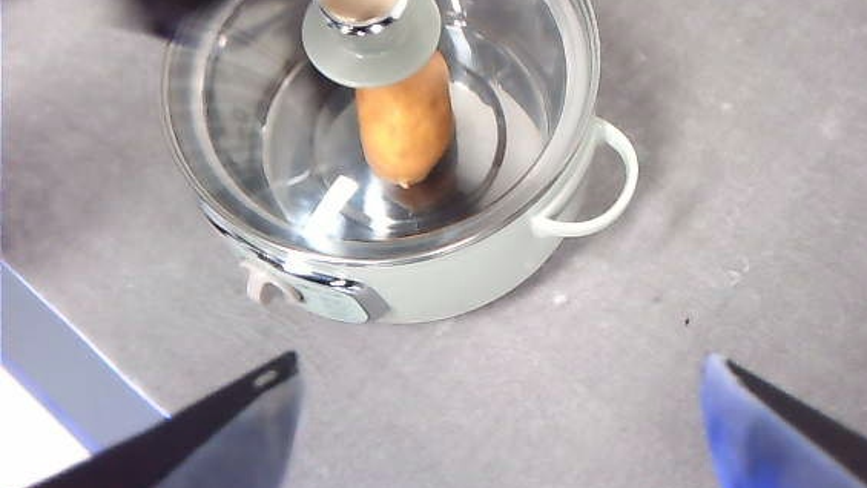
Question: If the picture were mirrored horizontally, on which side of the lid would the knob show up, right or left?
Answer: Right

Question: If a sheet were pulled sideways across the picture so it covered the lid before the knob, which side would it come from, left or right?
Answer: Right

